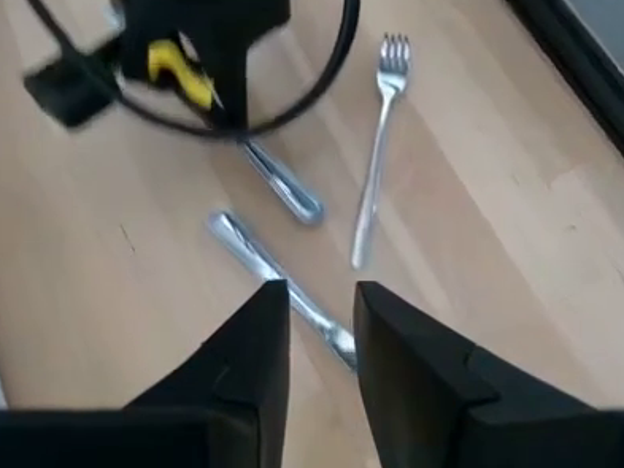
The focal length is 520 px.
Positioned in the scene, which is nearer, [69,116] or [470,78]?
[69,116]

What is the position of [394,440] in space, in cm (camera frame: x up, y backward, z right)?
(-3.4, -8.6, 1.3)

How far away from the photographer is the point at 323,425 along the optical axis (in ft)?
1.039

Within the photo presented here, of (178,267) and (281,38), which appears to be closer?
(178,267)

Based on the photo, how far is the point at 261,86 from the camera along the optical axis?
36.8cm

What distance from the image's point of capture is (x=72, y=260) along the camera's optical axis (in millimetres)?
341

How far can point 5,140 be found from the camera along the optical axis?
362 millimetres

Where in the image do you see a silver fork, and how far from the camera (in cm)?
(377,138), 35.7 cm

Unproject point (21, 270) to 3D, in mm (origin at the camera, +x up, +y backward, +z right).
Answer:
(-25, -340, -200)

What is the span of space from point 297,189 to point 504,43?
0.593 ft

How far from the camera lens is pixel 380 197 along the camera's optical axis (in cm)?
34.9

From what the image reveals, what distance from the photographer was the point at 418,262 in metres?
0.339

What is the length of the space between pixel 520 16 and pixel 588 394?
0.842ft

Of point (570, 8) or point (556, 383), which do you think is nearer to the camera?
point (556, 383)

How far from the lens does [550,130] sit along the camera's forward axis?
1.174 feet

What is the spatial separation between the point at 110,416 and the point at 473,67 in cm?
38.0

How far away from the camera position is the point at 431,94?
0.365 meters

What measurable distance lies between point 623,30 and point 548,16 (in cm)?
120.0
